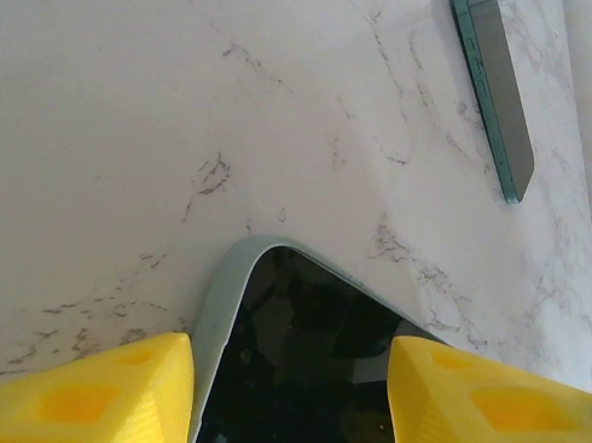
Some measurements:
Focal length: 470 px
Estimate the distance from the camera to the phone at (307, 420).
A) 504mm
B) 127mm
C) 253mm
D) 1002mm
=> B
I'm trying to figure out if the spot at pixel (122, 316) or the spot at pixel (208, 91) is closer to the camera. Which?
A) the spot at pixel (122, 316)
B) the spot at pixel (208, 91)
=> A
which one closer to camera, the spot at pixel (341, 62) or the spot at pixel (282, 336)?
A) the spot at pixel (282, 336)
B) the spot at pixel (341, 62)
=> A
Let me check the distance from the spot at pixel (208, 91) to the phone at (307, 420).
A) 91mm
B) 176mm
=> A
